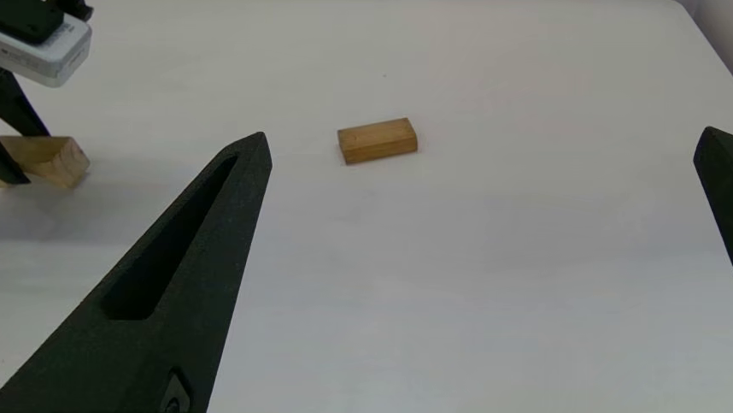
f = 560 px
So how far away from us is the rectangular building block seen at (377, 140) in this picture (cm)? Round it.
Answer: 44 centimeters.
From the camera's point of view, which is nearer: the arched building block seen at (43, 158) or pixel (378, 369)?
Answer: Pixel (378, 369).
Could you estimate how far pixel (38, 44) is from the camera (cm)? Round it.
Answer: 31 centimeters.
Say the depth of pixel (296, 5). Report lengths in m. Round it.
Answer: 0.66 meters.
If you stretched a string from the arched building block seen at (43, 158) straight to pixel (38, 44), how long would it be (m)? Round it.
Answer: 0.13 meters.
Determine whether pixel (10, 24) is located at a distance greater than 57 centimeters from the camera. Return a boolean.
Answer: False
